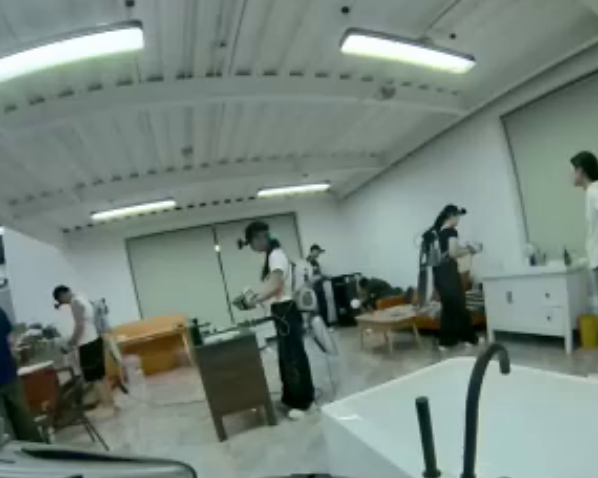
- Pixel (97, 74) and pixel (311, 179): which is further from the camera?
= pixel (311, 179)
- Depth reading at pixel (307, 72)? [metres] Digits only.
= 2.82
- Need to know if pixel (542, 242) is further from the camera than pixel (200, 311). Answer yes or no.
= No
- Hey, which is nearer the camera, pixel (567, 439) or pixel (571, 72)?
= pixel (567, 439)
